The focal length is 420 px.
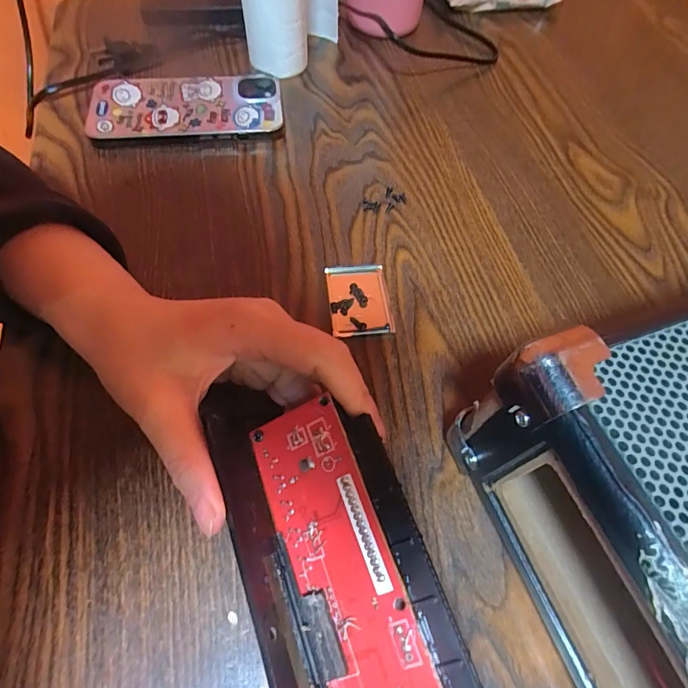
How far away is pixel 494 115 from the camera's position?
363 mm

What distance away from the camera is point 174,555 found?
0.644 ft

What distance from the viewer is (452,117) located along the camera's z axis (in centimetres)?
37.3

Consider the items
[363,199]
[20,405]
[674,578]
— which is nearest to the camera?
[674,578]

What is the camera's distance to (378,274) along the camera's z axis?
0.282 metres

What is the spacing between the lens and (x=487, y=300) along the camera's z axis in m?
0.274

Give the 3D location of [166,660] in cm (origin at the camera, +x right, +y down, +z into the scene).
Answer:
(-7.4, 13.2, 17.7)

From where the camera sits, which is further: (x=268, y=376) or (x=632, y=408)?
(x=268, y=376)

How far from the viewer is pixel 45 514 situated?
203 millimetres

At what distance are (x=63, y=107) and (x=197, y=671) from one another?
0.424 m

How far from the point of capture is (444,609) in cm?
13.6

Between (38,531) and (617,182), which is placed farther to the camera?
(617,182)

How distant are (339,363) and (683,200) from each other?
1.070 ft

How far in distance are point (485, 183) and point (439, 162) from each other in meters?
0.040

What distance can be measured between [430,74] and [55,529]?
445 millimetres

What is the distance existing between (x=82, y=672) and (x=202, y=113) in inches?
14.56

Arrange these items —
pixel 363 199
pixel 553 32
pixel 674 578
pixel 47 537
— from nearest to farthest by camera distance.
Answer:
pixel 674 578, pixel 47 537, pixel 363 199, pixel 553 32

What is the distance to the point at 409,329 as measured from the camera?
0.262 m

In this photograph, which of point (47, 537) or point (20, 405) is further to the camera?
point (20, 405)

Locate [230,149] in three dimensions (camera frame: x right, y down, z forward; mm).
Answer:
(-93, -159, 347)

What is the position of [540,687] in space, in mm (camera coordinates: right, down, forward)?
(82, 144, 178)

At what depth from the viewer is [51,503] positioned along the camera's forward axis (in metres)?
0.205

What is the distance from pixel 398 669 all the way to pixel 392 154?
33.2 cm
